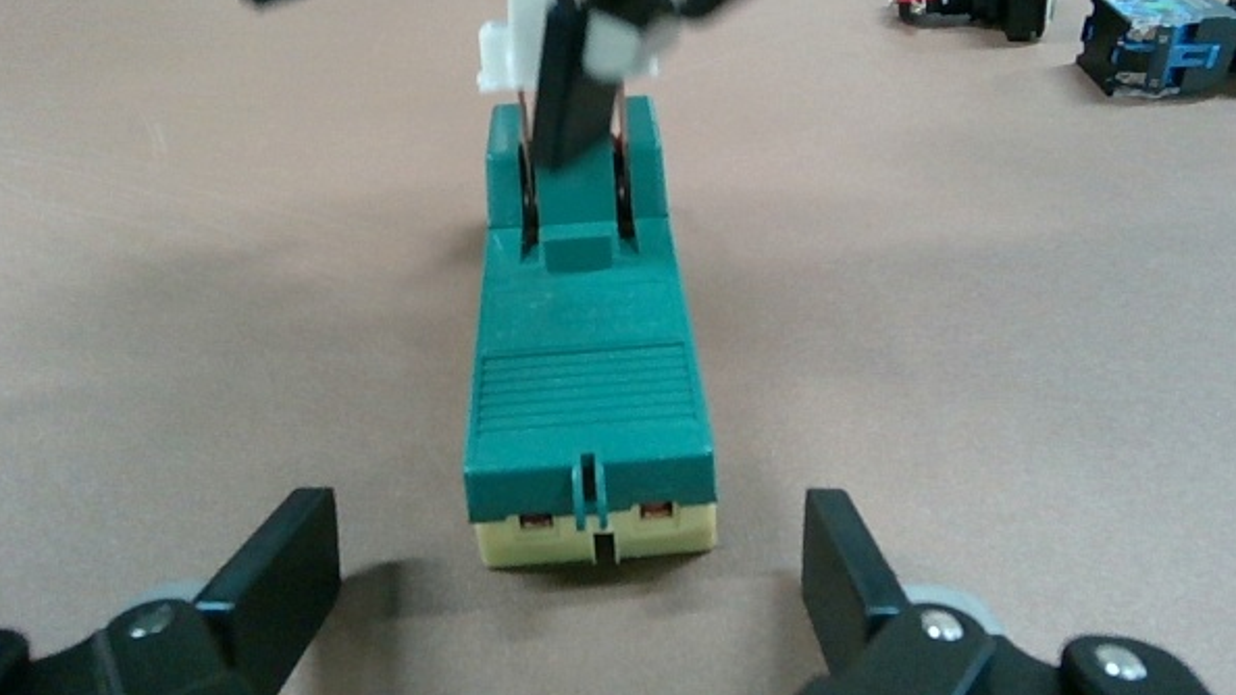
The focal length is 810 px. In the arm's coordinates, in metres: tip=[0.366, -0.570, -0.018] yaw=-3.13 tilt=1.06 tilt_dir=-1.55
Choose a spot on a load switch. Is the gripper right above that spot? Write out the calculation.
Load switch: pixel (583, 350)
Where the gripper would land: (569, 538)
Gap right in the picture ≈ 0.005 m
Gap up in the picture ≈ 0.014 m
Picture right, in the arm's axes = (cos(yaw), sin(yaw)) = (cos(-3.13), sin(-3.13)) = (-1.000, -0.012)
Picture up, in the arm's axes = (-sin(yaw), cos(yaw)) = (0.012, -1.000)
Move = gap right × picture right + gap up × picture up = 0.005 × (-1.000, -0.012) + 0.014 × (0.012, -1.000) = (-0.005, -0.014) m
Goal = tip + move = (0.366, -0.570) + (-0.005, -0.014) = (0.361, -0.584) m
Distance to move = √((-0.005)² + (-0.014)²) = 0.015 m
Lined up (within 0.02 m)? 0.015 < 0.02, so yes
